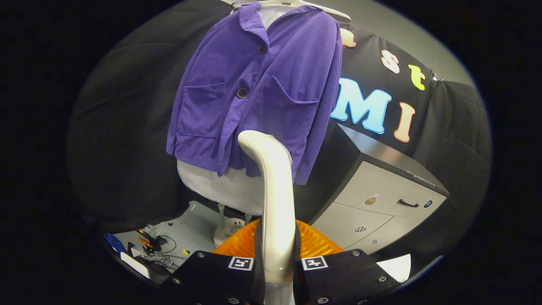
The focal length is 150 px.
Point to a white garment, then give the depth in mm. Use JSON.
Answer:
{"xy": [228, 188], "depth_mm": 336}

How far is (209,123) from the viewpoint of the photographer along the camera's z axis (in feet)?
0.951

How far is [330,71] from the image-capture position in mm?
235

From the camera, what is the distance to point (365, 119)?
691 mm

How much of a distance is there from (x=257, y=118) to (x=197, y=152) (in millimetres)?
169

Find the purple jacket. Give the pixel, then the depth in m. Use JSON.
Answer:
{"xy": [259, 90], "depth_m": 0.238}

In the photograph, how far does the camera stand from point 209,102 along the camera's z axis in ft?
0.915

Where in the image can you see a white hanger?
(308,3)

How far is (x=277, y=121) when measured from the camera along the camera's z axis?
270 millimetres

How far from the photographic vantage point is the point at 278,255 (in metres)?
0.080

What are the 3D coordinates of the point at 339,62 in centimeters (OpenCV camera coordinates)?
(14.1, -22.4, 22.9)

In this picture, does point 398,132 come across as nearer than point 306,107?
No

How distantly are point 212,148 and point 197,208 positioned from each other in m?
1.136

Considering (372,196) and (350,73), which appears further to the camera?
(350,73)

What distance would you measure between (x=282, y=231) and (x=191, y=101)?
0.339 m

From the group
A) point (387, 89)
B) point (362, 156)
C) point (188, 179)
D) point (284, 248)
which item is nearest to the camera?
point (284, 248)

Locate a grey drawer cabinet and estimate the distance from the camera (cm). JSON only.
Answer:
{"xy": [384, 206], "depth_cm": 27.9}

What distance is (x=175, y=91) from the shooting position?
2.209 ft

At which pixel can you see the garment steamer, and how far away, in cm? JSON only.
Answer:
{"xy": [275, 202], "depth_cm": 11.6}

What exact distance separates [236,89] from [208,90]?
78mm

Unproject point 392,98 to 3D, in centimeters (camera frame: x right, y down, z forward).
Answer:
(74.5, -39.8, 61.4)

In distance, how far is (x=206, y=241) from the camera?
85.4 cm
